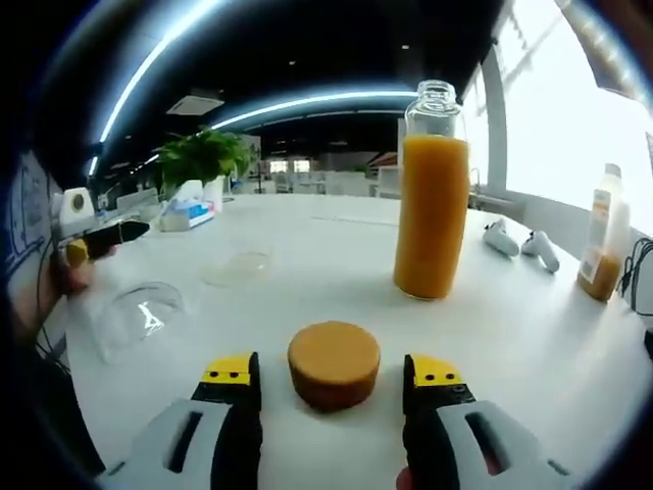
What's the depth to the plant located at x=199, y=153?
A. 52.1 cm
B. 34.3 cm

A. 52.1 cm

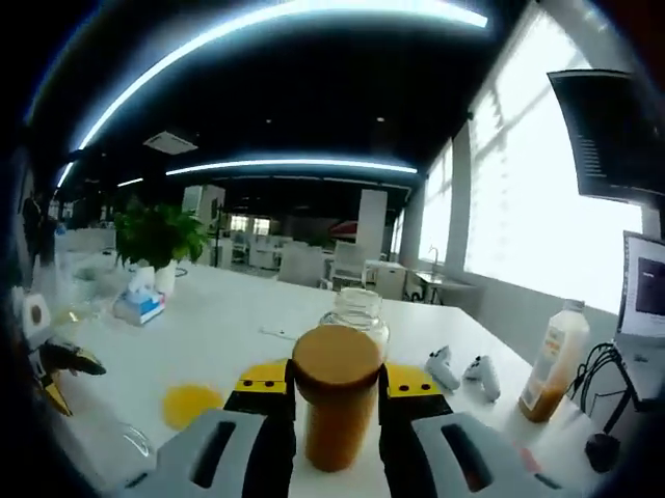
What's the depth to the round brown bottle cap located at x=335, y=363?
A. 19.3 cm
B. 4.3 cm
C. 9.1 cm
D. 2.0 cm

C. 9.1 cm

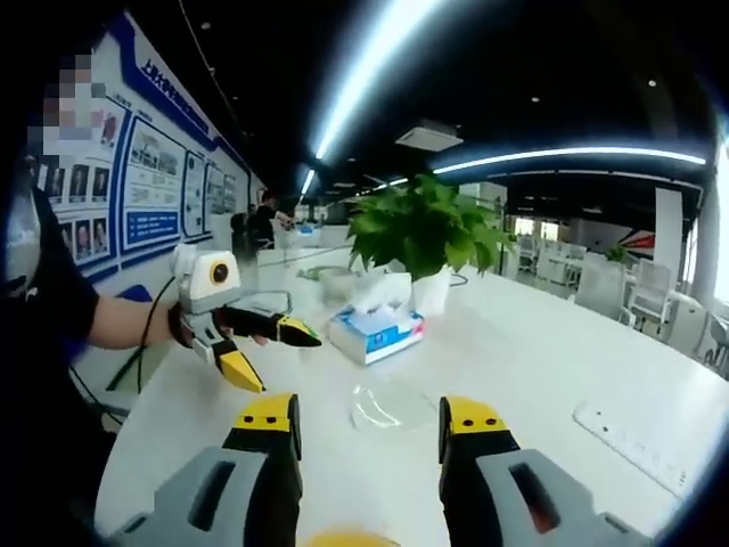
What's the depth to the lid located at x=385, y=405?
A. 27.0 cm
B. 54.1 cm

A. 27.0 cm

